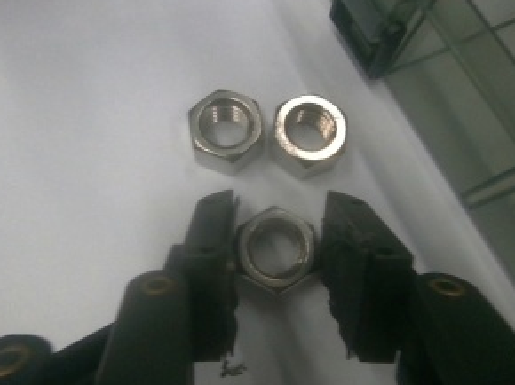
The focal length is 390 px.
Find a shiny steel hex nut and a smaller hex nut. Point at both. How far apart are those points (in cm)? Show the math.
Shiny steel hex nut: at (226, 107), depth ≈ 11.2 cm
Smaller hex nut: at (274, 220), depth ≈ 9.2 cm
Difference in the image plane ≈ 3.4 cm
Depth difference = 11.2 − 9.2 = 2.0 cm
Distance = √(difference in the image plane² + depth difference²) = √(3.4² + 2.0²) = 3.9 cm
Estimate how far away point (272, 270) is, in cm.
9.8
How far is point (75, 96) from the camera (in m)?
0.120
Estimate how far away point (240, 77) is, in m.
0.124
